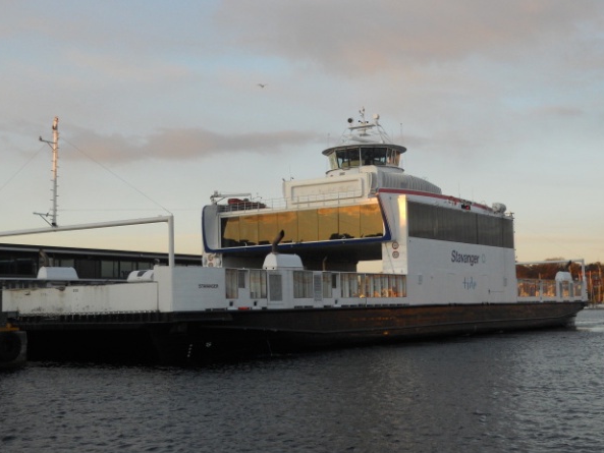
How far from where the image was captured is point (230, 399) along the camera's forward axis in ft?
74.3

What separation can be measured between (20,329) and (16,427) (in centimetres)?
1632

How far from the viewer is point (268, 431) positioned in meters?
18.2

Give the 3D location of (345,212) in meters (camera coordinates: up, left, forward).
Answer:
(0.89, -2.76, 46.74)

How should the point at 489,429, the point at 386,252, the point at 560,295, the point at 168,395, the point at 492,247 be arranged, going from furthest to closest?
the point at 560,295
the point at 492,247
the point at 386,252
the point at 168,395
the point at 489,429

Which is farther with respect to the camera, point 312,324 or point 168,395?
point 312,324

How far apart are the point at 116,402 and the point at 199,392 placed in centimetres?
274

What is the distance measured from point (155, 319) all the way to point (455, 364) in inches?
511

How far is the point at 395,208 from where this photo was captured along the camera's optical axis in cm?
4560

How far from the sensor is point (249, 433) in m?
18.0

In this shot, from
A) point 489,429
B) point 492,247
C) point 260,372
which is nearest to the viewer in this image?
point 489,429

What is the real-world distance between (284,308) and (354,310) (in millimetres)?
5825

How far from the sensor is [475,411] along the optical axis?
2041 centimetres

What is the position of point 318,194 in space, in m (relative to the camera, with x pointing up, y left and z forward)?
(2.10, -1.09, 49.65)

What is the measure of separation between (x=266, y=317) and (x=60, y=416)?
1542 cm

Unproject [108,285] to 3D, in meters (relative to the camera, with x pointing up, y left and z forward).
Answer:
(-2.56, 8.38, 32.33)

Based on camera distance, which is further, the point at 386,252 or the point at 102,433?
the point at 386,252

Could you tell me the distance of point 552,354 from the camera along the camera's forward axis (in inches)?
1458

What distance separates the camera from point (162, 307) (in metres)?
31.2

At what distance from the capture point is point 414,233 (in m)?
46.1

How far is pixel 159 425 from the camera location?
19110 mm

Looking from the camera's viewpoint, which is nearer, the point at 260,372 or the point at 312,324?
the point at 260,372

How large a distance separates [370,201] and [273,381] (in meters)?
21.4
